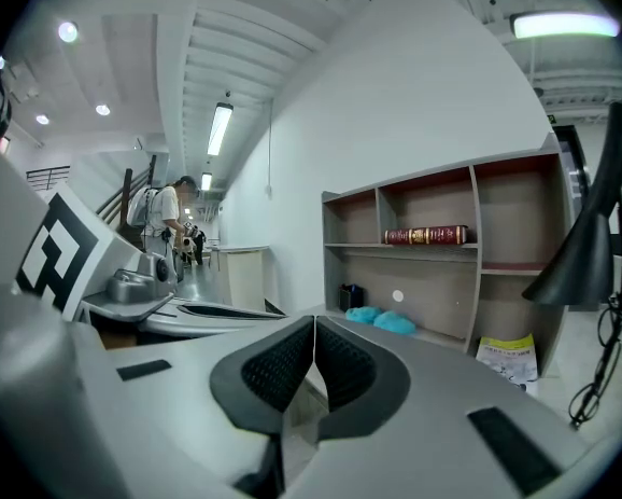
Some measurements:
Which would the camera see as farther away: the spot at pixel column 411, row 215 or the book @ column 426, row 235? spot at pixel column 411, row 215
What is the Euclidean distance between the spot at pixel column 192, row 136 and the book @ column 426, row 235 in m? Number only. 3.586
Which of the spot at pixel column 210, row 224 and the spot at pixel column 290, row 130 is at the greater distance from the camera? spot at pixel column 210, row 224
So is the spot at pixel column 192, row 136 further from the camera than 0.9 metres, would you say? Yes
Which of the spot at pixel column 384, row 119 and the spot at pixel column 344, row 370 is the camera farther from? spot at pixel column 384, row 119
